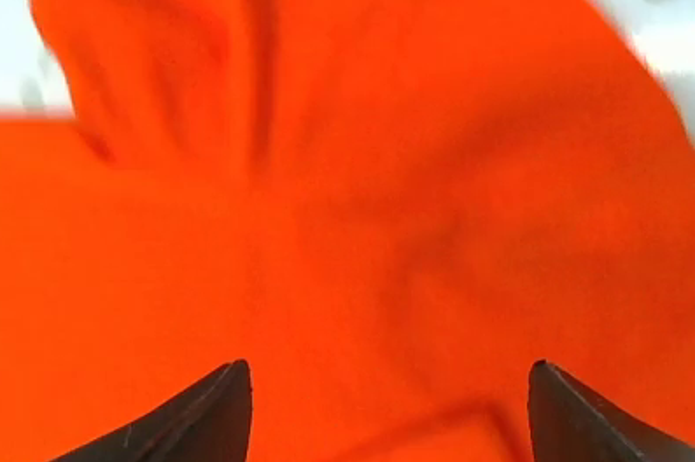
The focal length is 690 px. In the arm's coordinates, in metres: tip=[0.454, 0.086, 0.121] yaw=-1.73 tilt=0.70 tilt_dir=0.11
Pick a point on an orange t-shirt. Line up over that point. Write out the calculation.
Orange t-shirt: at (366, 163)
Spot straight below the gripper: (453, 289)
Offset right in the picture ≈ -0.031 m
Offset up in the picture ≈ 0.045 m
Picture right, in the arm's axes = (cos(yaw), sin(yaw)) = (cos(-1.73), sin(-1.73)) = (-0.159, -0.987)
Picture up, in the arm's axes = (-sin(yaw), cos(yaw)) = (0.987, -0.159)
Move = offset right × picture right + offset up × picture up = -0.031 × (-0.159, -0.987) + 0.045 × (0.987, -0.159) = (0.049, 0.023) m
Goal = tip + move = (0.454, 0.086) + (0.049, 0.023) = (0.503, 0.109) m
Length of the move = √(0.049² + 0.023²) = 0.054 m
Already lined up (within 0.02 m)? 0.054 ≥ 0.02, so no
